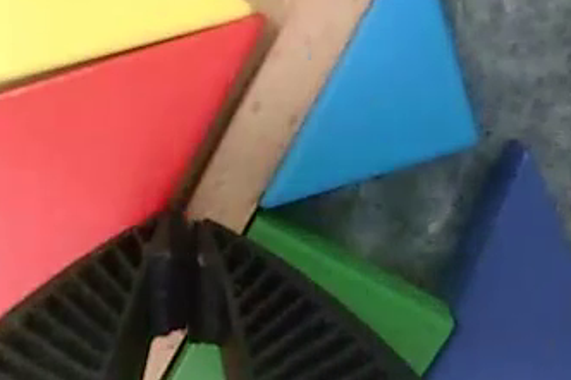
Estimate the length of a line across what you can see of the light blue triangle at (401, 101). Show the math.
True span: about 2.5 cm
Opposite edges: (335, 64), (473, 142)
Span in pixels = sqrt((473 - 335)^2 + (142 - 64)^2) = 159 px
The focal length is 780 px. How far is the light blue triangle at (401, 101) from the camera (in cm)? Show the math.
Depth = focal length * true span / span in pixels = 780 * 2.5 / 159 = 12.3 cm
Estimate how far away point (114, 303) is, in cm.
10.5
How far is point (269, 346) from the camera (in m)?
0.097
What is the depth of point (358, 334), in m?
0.096
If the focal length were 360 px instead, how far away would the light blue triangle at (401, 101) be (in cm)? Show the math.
Depth = focal length * true span / span in pixels = 360 * 2.5 / 159 = 5.7 cm
